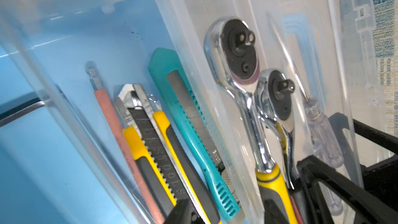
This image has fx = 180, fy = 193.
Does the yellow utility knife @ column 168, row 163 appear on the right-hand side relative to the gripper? No
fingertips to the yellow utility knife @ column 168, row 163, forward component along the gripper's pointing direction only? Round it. 4cm
